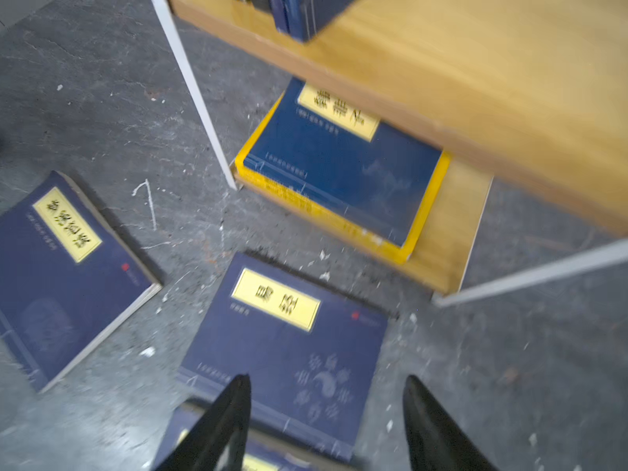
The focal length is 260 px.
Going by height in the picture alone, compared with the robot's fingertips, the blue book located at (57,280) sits higher.
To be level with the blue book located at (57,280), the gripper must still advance 171 mm.
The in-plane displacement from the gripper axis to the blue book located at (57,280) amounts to 281 mm to the left and 77 mm down.
